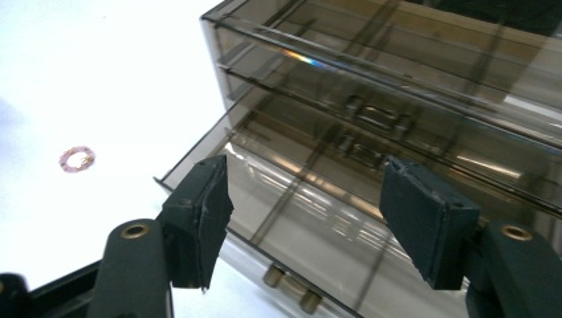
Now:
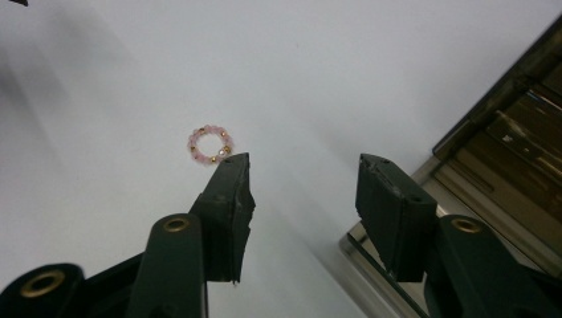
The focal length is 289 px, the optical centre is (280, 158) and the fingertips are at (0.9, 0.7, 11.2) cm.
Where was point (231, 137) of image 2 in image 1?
[93, 150]
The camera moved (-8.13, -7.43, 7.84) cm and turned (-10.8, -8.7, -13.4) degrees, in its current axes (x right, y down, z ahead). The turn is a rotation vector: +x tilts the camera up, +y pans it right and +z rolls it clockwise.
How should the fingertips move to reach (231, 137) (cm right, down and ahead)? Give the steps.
In image 1: (93, 150)
Lens distortion: small
Without the rotation = (93, 150) rotated by (10.8, 8.7, 13.4) degrees = (157, 61)
Shift in y = 61 - 137 = -76 px
Pixels from centre = 61 - 158 = -97 px
Depth = (focal length · move down - pixels from centre · move ahead) / shift = (289 · (-7.43) - (-97) · 7.84) / (-76) = (-2147.27 - (-760.48)) / (-76) = -1386.79 / (-76) = 18.2 cm
Right of the camera = (x - centre x) · depth / focal length = (231 - 280) · 18.2 / 289 = -3.1 cm
Down from the camera = (y - centre y) · depth / focal length = (137 - 158) · 18.2 / 289 = -1.3 cm
Offset = (right, down, depth) - fingertips = (-3.1, -1.3, 18.2) - (0.9, 0.7, 11.2) = (-4.0, -2.0, 7.0) cm
If I closed now, would that point be between the fingertips? no
